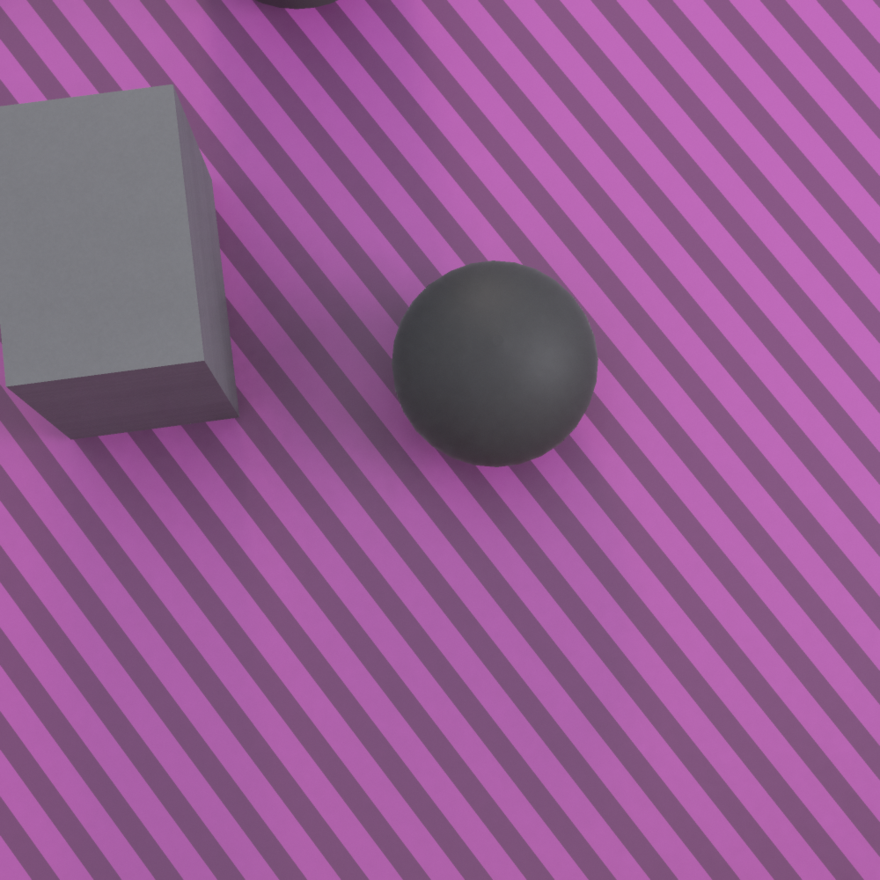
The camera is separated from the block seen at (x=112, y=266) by 32.0 cm.
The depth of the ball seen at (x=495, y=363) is 33.1 cm.
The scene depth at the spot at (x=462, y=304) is 33.5 cm.
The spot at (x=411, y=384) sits 34.1 cm from the camera.
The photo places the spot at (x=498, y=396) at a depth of 33.2 cm.
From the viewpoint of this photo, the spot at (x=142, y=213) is 32.2 cm away.
